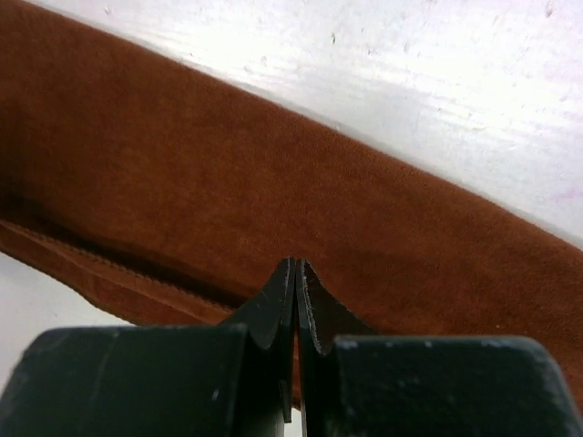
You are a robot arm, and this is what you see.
range to pixel column 267, row 310 - 0.089 m
measured distance pixel column 33, row 193 to pixel column 145, row 269 - 0.080 m
depth of pixel column 145, row 269 - 0.202 m
closest to lens, pixel column 33, row 193 or pixel column 104, row 33 - pixel column 104, row 33
estimated depth of pixel column 219, row 211 - 0.181 m
sensor-to-pixel column 53, row 150 distance - 0.193 m
viewer distance to pixel column 222, row 285 - 0.193 m
